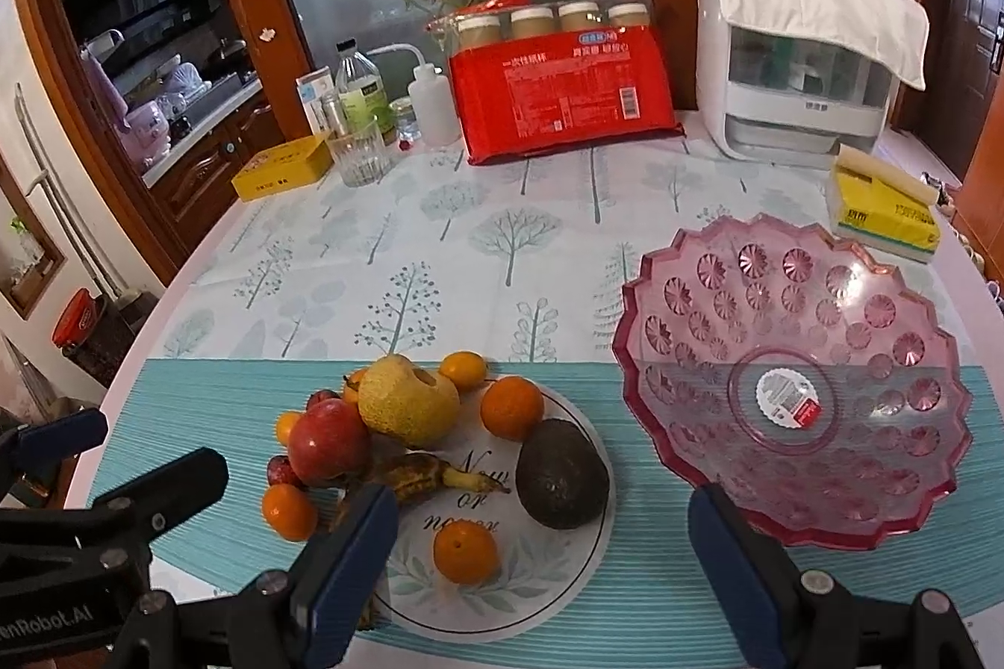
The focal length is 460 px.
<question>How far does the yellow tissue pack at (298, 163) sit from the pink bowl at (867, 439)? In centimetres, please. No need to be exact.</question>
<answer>79 cm</answer>
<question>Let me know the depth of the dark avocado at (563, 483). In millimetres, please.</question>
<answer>255 mm</answer>
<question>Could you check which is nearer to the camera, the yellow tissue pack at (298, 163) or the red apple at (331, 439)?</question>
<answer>the red apple</answer>
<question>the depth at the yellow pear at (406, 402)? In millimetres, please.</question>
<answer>284 mm</answer>
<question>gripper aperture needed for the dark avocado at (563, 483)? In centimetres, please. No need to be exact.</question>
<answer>5 cm</answer>
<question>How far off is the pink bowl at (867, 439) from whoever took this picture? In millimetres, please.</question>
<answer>272 mm</answer>
